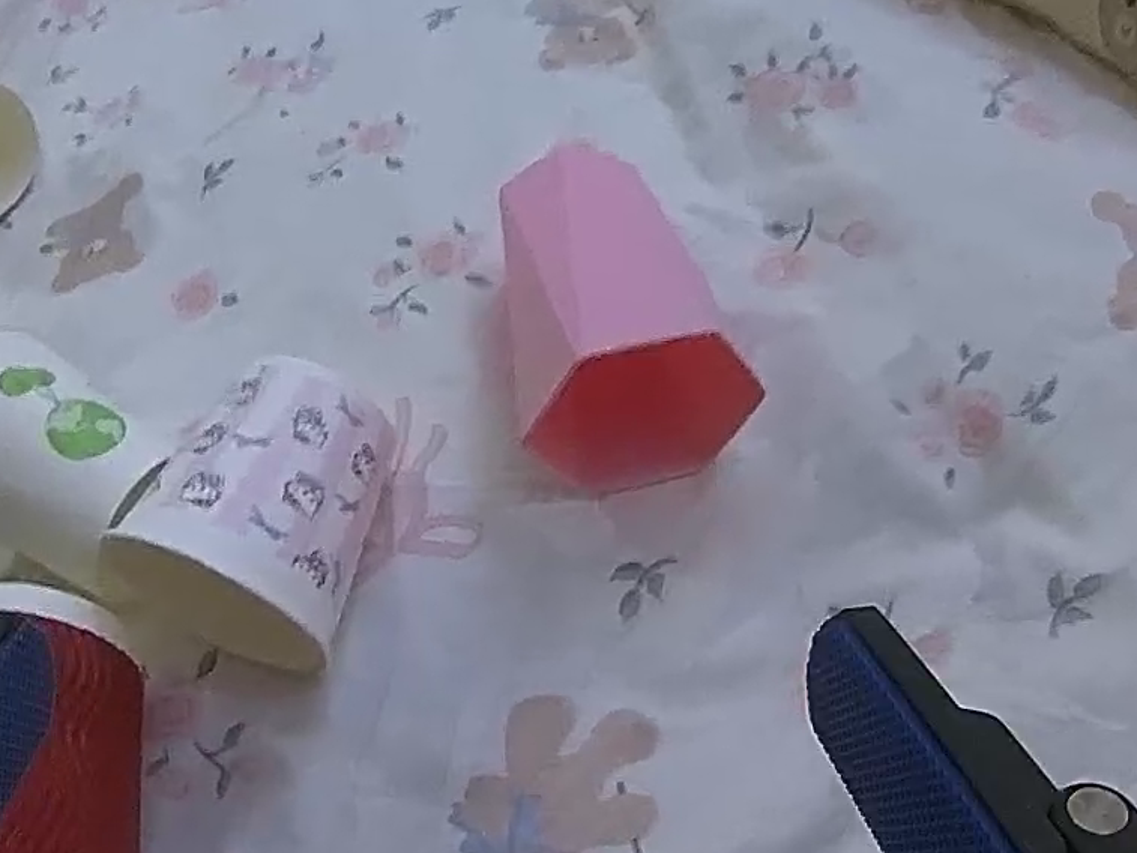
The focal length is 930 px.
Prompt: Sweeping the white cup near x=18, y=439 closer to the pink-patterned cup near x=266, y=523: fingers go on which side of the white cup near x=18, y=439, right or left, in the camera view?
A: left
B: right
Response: A

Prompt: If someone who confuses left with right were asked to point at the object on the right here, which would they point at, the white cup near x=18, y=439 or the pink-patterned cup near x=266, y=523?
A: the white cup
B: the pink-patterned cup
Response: A

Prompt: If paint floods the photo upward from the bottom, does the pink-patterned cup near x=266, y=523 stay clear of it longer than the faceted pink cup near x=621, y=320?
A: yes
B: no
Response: B

